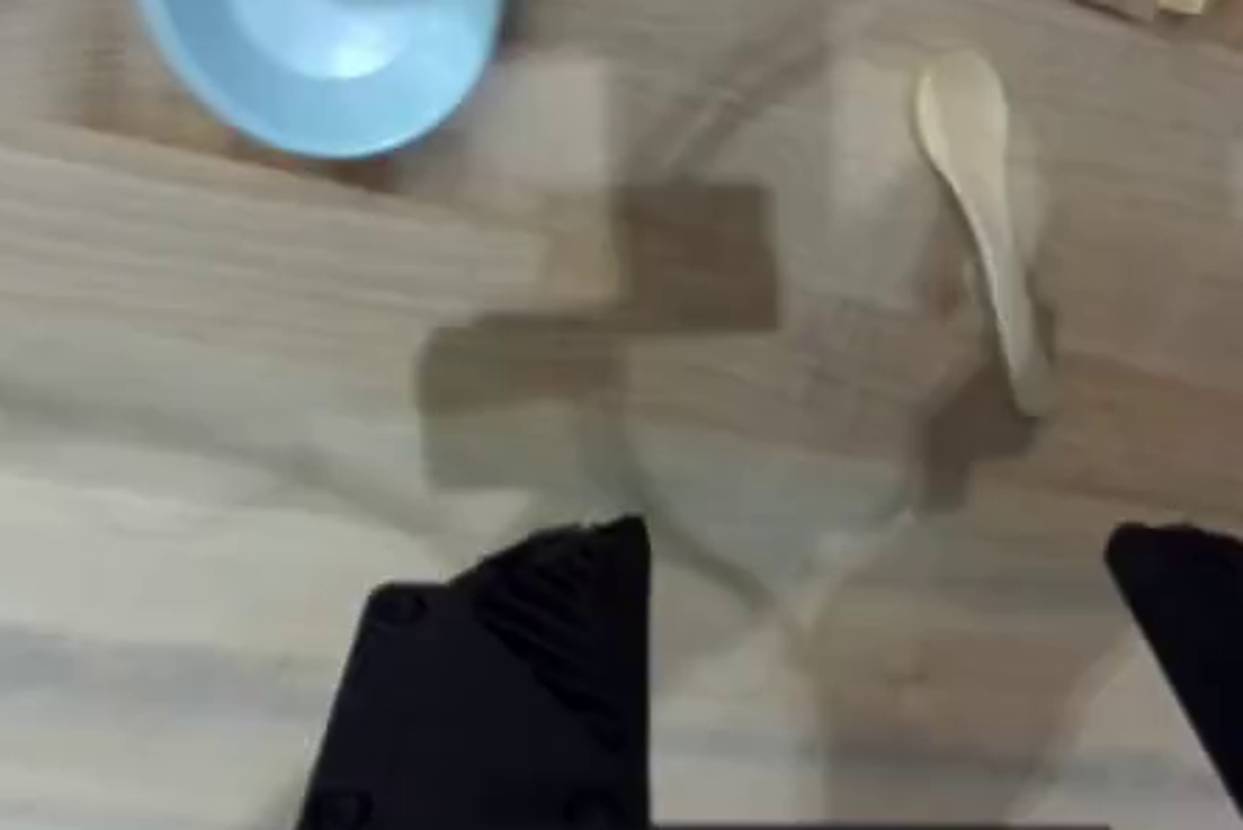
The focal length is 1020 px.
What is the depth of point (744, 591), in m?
0.32
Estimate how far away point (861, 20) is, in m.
0.27
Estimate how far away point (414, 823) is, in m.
0.11
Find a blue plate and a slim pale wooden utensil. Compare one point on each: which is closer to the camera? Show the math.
Blue plate: pixel (331, 57), depth ≈ 24.3 cm
Slim pale wooden utensil: pixel (962, 107), depth ≈ 28.0 cm
Comparison: 24.3 < 28.0
Answer: blue plate
